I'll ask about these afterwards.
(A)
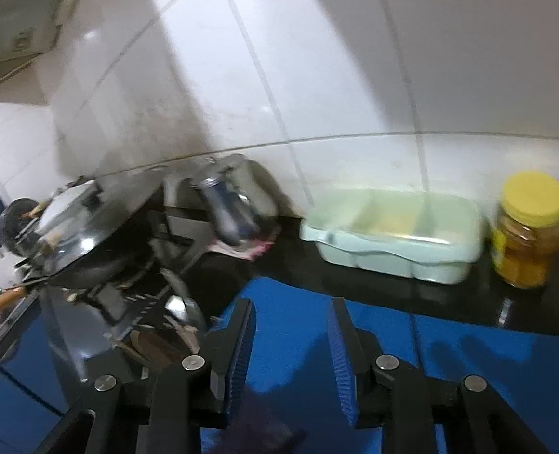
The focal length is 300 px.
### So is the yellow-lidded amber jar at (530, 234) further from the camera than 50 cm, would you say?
no

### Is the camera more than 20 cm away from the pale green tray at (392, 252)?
yes

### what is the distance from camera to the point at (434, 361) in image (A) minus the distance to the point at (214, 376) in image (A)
16.9 cm

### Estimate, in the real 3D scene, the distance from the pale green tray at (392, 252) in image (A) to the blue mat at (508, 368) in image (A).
18.3 cm

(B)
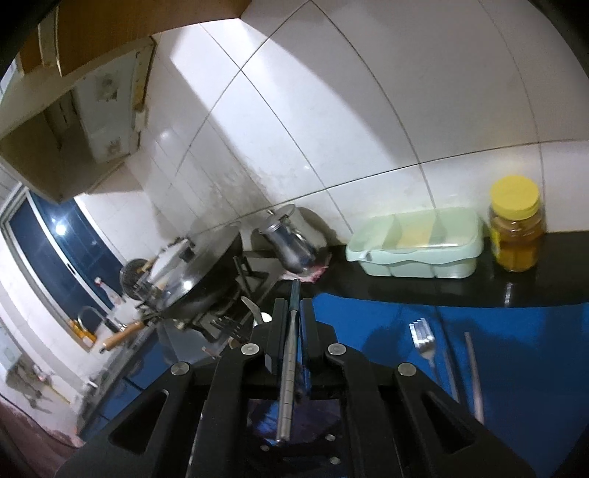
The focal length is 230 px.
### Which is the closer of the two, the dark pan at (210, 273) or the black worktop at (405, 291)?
the black worktop

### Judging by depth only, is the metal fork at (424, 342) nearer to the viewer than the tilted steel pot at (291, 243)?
yes

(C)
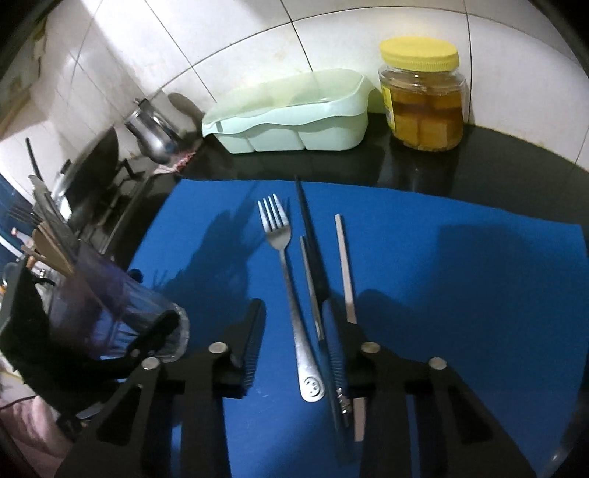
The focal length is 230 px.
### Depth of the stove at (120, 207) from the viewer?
42.8 cm

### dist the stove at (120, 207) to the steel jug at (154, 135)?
22.9 cm

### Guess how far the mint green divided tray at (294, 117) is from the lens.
20.1 cm

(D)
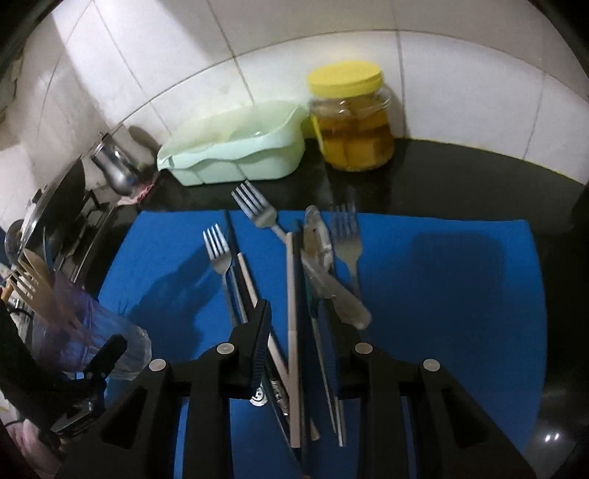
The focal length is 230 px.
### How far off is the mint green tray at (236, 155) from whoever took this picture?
23.5 cm

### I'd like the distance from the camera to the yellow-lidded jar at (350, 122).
18.7 cm

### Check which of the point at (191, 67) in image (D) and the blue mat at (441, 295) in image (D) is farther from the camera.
the point at (191, 67) in image (D)

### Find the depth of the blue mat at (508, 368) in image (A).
19.4 cm

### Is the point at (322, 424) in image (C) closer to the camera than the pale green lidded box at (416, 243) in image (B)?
yes

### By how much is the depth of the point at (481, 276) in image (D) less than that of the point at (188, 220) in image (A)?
56.8 cm

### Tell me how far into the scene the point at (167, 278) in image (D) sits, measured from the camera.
23.7 cm

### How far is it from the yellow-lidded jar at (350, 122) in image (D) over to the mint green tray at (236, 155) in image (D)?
12.9 cm

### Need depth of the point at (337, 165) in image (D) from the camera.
23.7 cm

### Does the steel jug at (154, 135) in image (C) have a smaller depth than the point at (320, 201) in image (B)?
yes

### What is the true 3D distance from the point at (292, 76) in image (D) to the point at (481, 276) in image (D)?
29.7 cm

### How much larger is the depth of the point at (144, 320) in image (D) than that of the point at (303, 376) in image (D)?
7.1 cm

